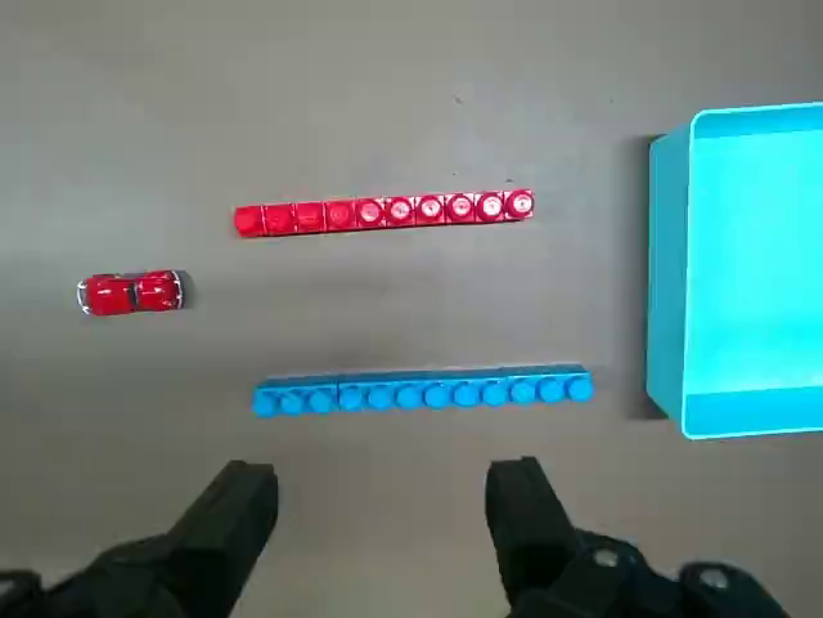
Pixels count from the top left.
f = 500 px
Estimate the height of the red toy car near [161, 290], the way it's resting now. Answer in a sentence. As it sits, the red toy car near [161, 290] is 4.0 centimeters tall.
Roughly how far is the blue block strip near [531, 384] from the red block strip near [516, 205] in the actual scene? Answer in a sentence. The Euclidean distance from the blue block strip near [531, 384] to the red block strip near [516, 205] measures 19.6 centimeters.
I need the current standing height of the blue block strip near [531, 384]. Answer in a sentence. The blue block strip near [531, 384] rises 5.5 centimeters from the table.
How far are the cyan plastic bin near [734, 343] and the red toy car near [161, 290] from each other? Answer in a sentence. The distance of the cyan plastic bin near [734, 343] from the red toy car near [161, 290] is about 66.0 centimeters.
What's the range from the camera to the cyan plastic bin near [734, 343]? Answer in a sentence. Looking through the camera, the cyan plastic bin near [734, 343] is about 58.2 centimeters away.
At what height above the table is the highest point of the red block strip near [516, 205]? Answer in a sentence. The top of the red block strip near [516, 205] is 5.1 centimeters above the table.
